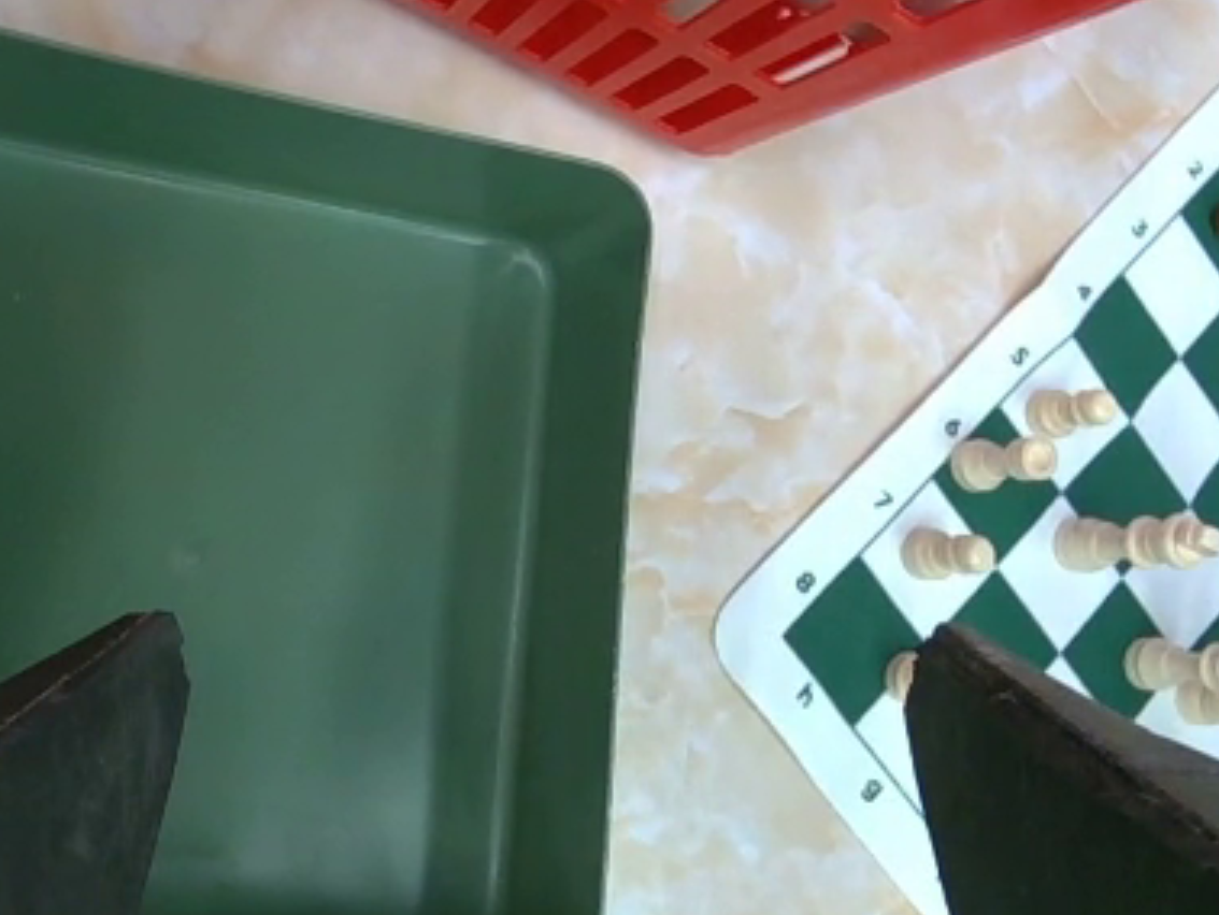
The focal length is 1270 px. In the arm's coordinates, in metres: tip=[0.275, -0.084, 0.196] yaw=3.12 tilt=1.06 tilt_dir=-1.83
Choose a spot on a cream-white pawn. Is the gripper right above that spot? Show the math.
Cream-white pawn: at (933, 555)
Where the gripper would land: (264, 663)
Error right in the image ≈ 0.199 m
Error up in the image ≈ 0.032 m
Image right, in the arm's axes = (cos(yaw), sin(yaw)) = (cos(3.12), sin(3.12)) = (-1.000, 0.022)
Image up, in the arm's axes = (-sin(yaw), cos(yaw)) = (-0.022, -1.000)
Move = error right × image right + error up × image up = 0.199 × (-1.000, 0.022) + 0.032 × (-0.022, -1.000) = (-0.200, -0.028) m
Goal = tip + move = (0.275, -0.084) + (-0.200, -0.028) = (0.075, -0.112) m
Length of the move = √((-0.200)² + (-0.028)²) = 0.202 m
Lined up (within 0.02 m)? 0.202 ≥ 0.02, so no
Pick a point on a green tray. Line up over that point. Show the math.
Green tray: at (120, 339)
Where the gripper would land: (264, 663)
Error right in the image ≈ -0.038 m
Error up in the image ≈ 0.078 m
Image right, in the arm's axes = (cos(yaw), sin(yaw)) = (cos(3.12), sin(3.12)) = (-1.000, 0.022)
Image up, in the arm's axes = (-sin(yaw), cos(yaw)) = (-0.022, -1.000)
Move = error right × image right + error up × image up = -0.038 × (-1.000, 0.022) + 0.078 × (-0.022, -1.000) = (0.036, -0.079) m
Goal = tip + move = (0.275, -0.084) + (0.036, -0.079) = (0.311, -0.163) m
Length of the move = √(0.036² + (-0.079)²) = 0.087 m
Already lined up (within 0.02 m)? 0.087 ≥ 0.02, so no
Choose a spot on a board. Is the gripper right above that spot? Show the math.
Board: at (1146, 314)
Where the gripper would land: (264, 663)
Error right in the image ≈ 0.296 m
Error up in the image ≈ 0.118 m
Image right, in the arm's axes = (cos(yaw), sin(yaw)) = (cos(3.12), sin(3.12)) = (-1.000, 0.022)
Image up, in the arm's axes = (-sin(yaw), cos(yaw)) = (-0.022, -1.000)
Move = error right × image right + error up × image up = 0.296 × (-1.000, 0.022) + 0.118 × (-0.022, -1.000) = (-0.299, -0.111) m
Goal = tip + move = (0.275, -0.084) + (-0.299, -0.111) = (-0.024, -0.195) m
Length of the move = √((-0.299)² + (-0.111)²) = 0.319 m
Lined up (within 0.02 m)? 0.319 ≥ 0.02, so no
